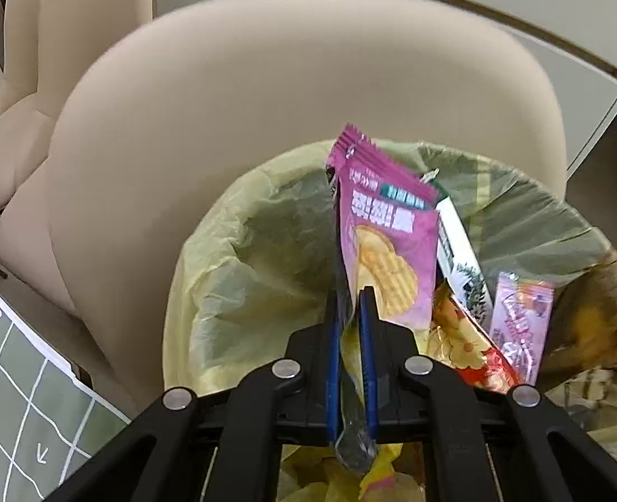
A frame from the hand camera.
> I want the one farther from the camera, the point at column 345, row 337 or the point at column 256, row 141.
The point at column 256, row 141.
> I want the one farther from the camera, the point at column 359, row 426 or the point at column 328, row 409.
The point at column 359, row 426.
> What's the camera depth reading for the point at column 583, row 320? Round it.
6 inches.
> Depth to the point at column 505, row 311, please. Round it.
6 inches.
